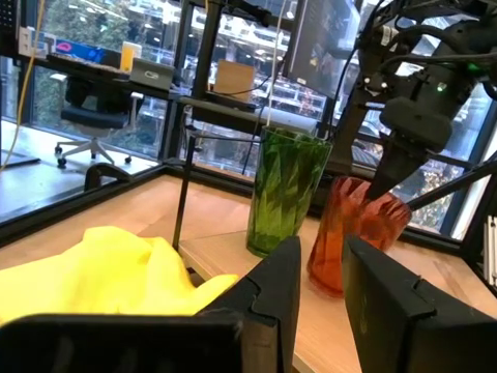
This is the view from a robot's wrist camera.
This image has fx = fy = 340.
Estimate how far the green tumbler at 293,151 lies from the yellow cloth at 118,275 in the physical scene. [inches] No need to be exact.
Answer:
Best guess: 9 inches.
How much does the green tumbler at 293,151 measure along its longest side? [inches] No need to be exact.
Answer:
Around 6 inches, longest side.
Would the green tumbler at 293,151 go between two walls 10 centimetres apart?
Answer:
Yes.
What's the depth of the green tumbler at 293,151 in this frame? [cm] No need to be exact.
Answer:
It's 40 centimetres away.
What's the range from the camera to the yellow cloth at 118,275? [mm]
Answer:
Around 330 millimetres.
